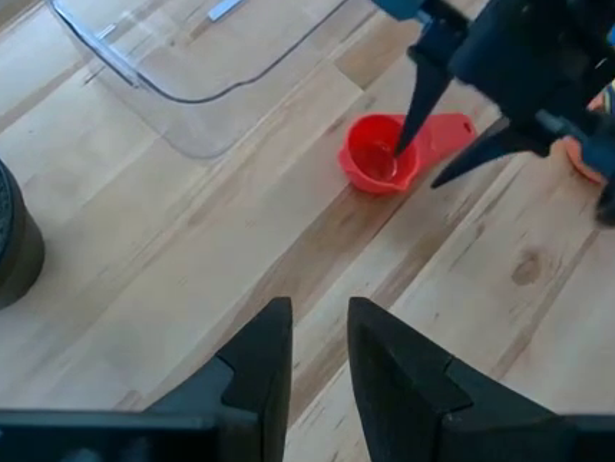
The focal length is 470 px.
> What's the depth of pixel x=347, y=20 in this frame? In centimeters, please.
I'd say 42.1 centimeters.
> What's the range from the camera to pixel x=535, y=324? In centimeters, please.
Depth: 37.4 centimeters.
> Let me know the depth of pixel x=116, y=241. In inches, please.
13.4 inches, roughly.
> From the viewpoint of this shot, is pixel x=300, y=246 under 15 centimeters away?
No.
